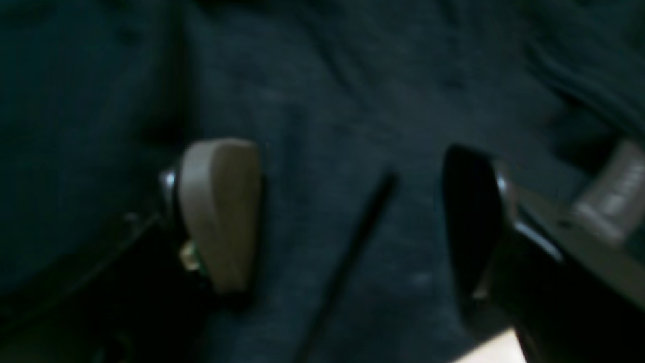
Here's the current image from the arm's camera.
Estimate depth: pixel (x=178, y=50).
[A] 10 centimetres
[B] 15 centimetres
[B] 15 centimetres
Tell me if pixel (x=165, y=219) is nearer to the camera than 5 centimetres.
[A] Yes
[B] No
[B] No
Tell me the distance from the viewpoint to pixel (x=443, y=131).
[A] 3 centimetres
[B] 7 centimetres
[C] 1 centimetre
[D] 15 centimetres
[D] 15 centimetres
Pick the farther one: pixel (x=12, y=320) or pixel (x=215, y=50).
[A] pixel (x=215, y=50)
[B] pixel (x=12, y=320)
[A] pixel (x=215, y=50)
